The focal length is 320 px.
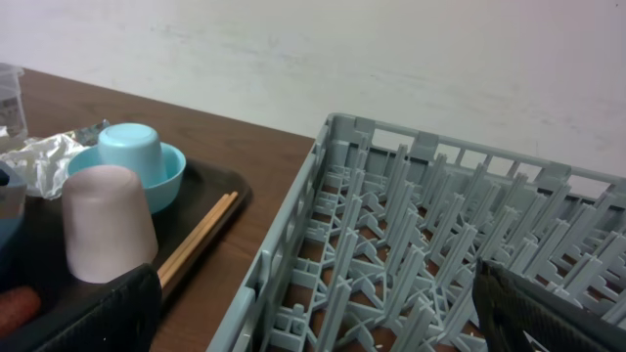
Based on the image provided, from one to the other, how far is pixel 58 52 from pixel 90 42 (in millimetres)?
95

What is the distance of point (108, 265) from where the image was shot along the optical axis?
0.270 metres

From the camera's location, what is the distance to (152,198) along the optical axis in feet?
1.089

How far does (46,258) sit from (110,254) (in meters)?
0.071

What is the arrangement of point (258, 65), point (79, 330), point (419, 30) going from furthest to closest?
point (258, 65)
point (419, 30)
point (79, 330)

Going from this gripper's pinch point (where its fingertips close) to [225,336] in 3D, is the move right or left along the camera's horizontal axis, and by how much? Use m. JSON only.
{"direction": "left", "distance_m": 0.040}

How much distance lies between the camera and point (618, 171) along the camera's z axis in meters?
0.526

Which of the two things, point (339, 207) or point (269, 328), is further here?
point (339, 207)

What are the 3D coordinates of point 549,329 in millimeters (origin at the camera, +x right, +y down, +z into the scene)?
(49, 31, 64)

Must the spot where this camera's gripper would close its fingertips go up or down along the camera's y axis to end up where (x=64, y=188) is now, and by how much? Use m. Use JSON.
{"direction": "up", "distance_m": 0.024}

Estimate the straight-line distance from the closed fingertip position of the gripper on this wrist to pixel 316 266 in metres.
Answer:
0.225

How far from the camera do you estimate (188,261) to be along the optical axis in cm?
30.2

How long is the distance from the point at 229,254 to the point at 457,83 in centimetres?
44.8

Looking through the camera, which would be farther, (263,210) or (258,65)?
(258,65)

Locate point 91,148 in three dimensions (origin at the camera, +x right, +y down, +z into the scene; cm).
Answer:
(-24.5, -3.0, 35.2)

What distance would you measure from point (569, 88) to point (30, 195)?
0.746 m

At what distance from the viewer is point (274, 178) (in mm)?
475

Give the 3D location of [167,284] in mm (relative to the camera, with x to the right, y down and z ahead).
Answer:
(-126, 97, 279)

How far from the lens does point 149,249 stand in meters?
0.294

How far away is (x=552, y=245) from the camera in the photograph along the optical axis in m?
0.332

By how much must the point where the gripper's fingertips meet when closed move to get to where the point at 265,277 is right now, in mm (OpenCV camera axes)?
(-29, 31, 110)

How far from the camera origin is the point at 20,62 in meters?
0.711

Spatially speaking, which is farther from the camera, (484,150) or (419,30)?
(419,30)

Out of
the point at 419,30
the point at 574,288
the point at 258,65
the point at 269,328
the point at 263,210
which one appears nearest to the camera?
the point at 269,328

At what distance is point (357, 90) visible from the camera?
56.8 centimetres

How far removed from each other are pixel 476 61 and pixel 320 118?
27.8 centimetres

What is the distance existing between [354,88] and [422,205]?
0.241m
